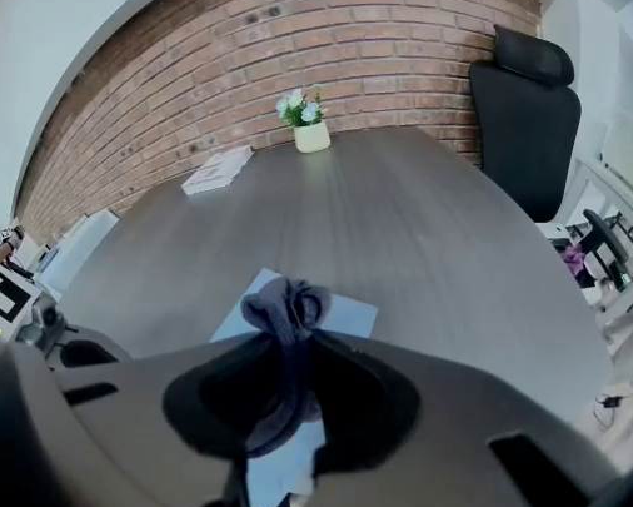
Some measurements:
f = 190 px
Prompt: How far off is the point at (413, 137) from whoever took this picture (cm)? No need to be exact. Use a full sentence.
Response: The point at (413, 137) has a depth from the camera of 49 cm.

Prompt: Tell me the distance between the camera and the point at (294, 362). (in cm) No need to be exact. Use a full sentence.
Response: Seen from the camera, the point at (294, 362) lies at a depth of 10 cm.

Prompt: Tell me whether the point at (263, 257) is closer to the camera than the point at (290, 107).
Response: Yes.

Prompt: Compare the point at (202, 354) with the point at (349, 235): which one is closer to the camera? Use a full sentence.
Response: Comparing the point at (202, 354) with the point at (349, 235), the nearer to the camera is the point at (202, 354).

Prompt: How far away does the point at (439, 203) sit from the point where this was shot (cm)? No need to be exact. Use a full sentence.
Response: The point at (439, 203) appears at a camera distance of 29 cm.

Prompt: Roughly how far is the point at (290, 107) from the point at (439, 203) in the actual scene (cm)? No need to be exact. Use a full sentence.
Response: The real-world distance between the point at (290, 107) and the point at (439, 203) is approximately 42 cm.

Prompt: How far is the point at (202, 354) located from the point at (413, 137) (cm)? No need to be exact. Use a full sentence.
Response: Measured point to point, the point at (202, 354) and the point at (413, 137) are 68 cm apart.

